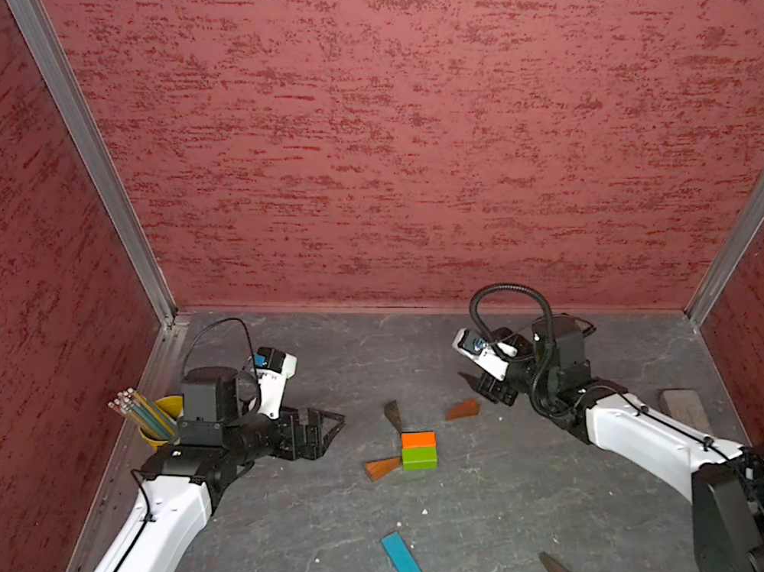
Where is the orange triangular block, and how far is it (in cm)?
(376, 470), 96.0 cm
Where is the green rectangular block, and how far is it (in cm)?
(412, 458), 96.8 cm
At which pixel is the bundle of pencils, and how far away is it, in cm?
(150, 415), 89.2 cm
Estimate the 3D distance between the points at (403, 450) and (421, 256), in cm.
40.8
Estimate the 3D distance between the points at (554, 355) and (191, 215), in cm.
76.0
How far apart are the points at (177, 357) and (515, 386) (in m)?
0.722
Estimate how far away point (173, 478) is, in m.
0.568
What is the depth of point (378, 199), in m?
1.035
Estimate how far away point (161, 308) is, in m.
1.235
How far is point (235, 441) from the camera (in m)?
0.677
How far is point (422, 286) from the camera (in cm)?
119.8
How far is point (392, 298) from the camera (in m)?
1.244
